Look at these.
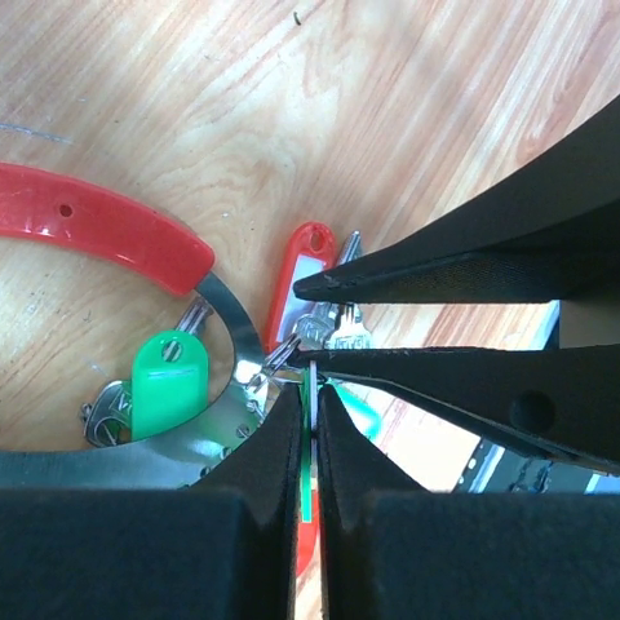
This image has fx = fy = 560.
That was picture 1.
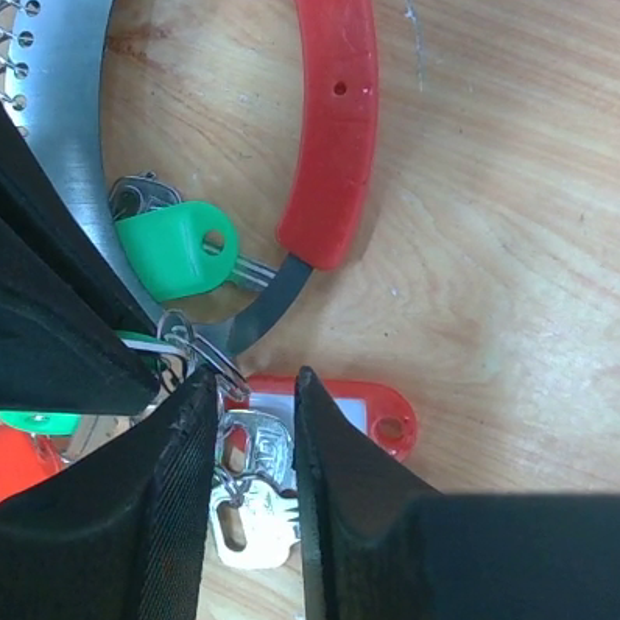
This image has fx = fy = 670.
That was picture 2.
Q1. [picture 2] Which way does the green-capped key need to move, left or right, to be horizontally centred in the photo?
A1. right

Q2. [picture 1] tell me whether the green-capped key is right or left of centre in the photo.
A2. left

